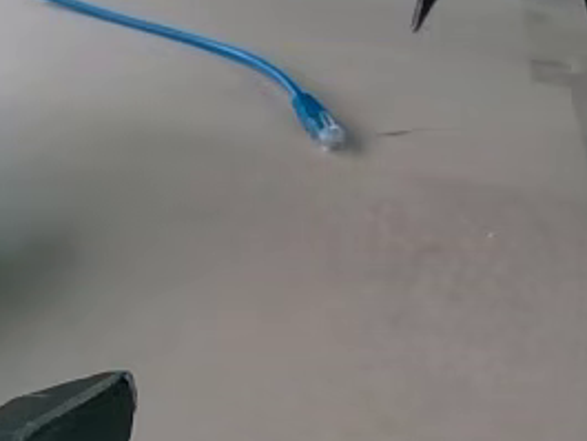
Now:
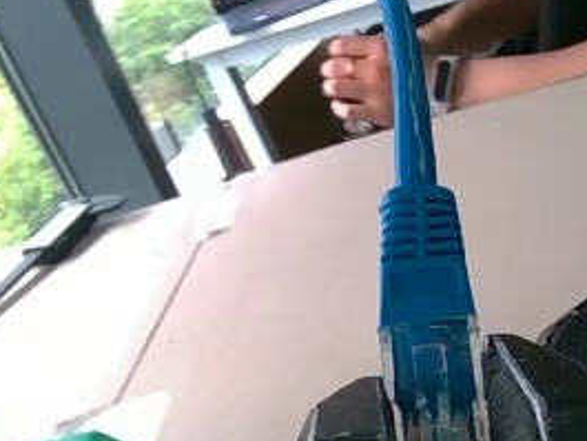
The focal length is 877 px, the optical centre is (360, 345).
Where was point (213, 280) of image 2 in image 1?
out of view
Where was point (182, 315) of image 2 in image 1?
out of view
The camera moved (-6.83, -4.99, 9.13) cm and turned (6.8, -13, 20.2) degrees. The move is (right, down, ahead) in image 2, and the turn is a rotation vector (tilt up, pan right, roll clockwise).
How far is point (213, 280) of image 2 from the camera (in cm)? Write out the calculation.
In image 1: out of view, so can't triangulate
Depth by eye ≈ 50.4 cm
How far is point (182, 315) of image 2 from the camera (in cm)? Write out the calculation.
In image 1: out of view, so can't triangulate
Depth by eye ≈ 47.7 cm
